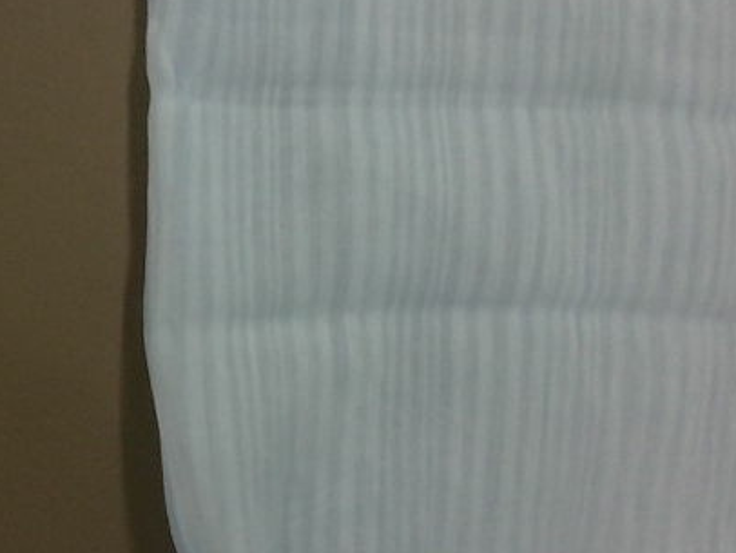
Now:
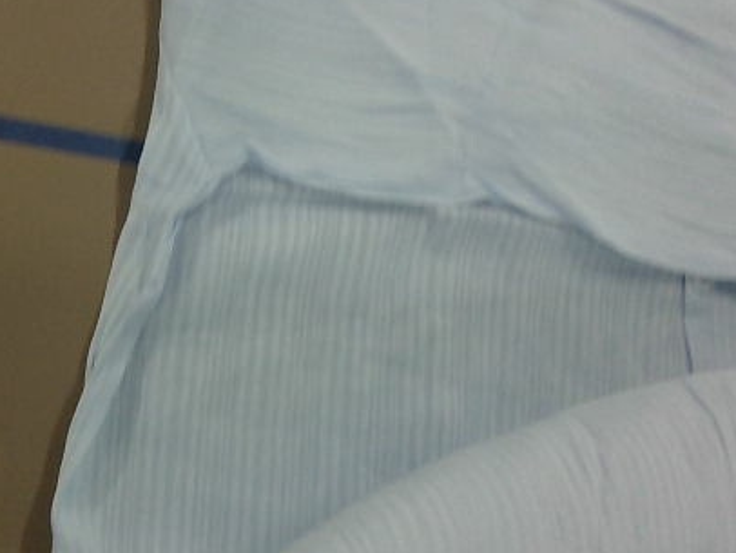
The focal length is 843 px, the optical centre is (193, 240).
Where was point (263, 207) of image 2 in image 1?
out of view
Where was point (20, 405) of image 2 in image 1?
out of view
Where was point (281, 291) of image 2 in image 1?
out of view
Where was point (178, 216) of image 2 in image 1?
out of view
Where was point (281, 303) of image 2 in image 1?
out of view
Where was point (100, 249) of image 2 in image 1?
out of view
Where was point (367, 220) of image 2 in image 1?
out of view
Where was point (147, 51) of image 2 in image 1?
out of view
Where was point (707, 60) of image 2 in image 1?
out of view
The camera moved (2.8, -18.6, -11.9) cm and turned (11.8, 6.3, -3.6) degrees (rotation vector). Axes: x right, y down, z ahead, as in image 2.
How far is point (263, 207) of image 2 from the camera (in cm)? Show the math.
In image 1: out of view, so can't triangulate
Depth ≈ 33.9 cm
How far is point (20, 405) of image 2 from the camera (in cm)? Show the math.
In image 1: out of view, so can't triangulate
Depth ≈ 30.9 cm
